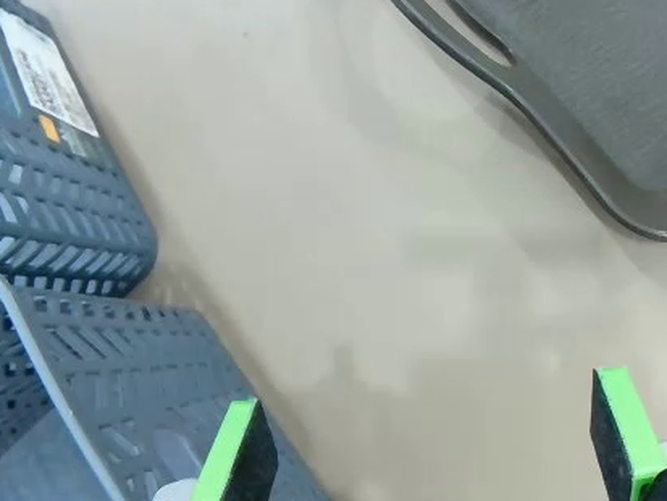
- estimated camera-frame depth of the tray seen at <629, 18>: 22.1 centimeters
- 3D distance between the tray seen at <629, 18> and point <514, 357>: 15.7 centimeters
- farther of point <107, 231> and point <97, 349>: point <107, 231>
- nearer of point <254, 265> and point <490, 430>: point <490, 430>
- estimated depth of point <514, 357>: 23.2 centimeters
